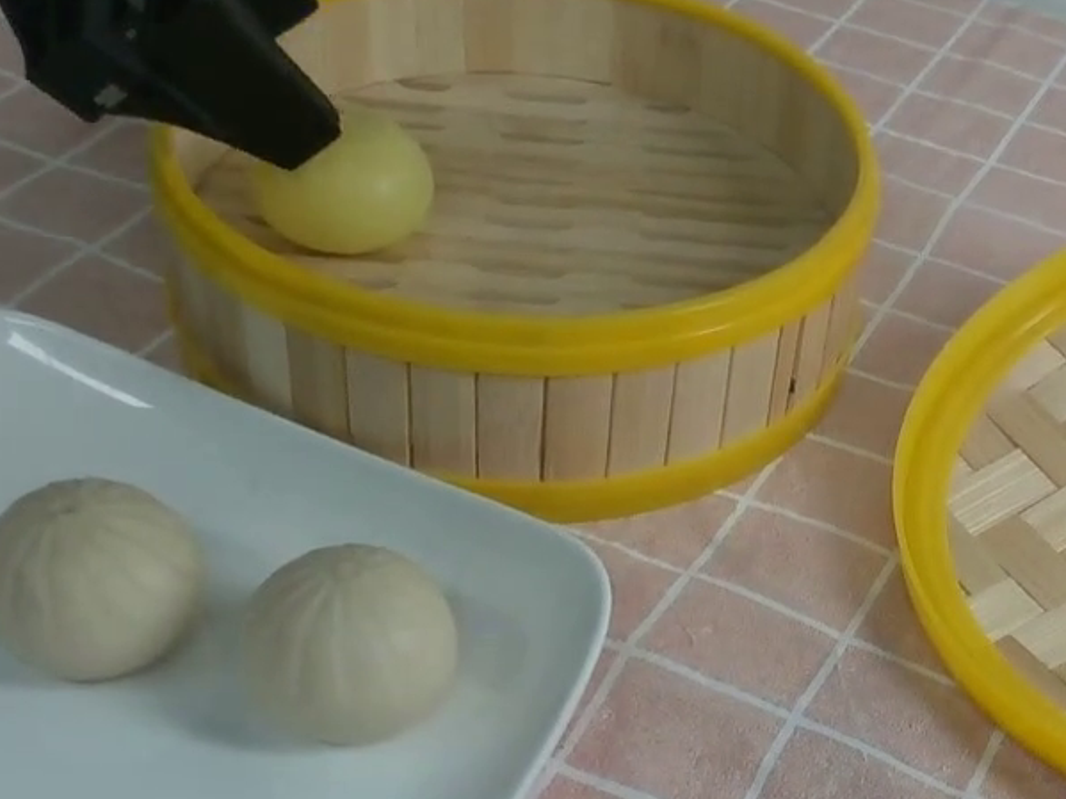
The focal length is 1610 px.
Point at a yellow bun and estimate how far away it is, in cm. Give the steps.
Location: (346, 207)
Opposite edges: (281, 234), (418, 145)
Span in pixels = √((418 − 281)² + (234 − 145)²) = 163 px
Real span ≈ 5.0 cm
Depth = focal length × real span / span in pixels = 1610 × 5.0 / 163 = 49.4 cm
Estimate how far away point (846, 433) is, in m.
0.510
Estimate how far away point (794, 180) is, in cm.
55.4
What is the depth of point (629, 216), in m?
0.540
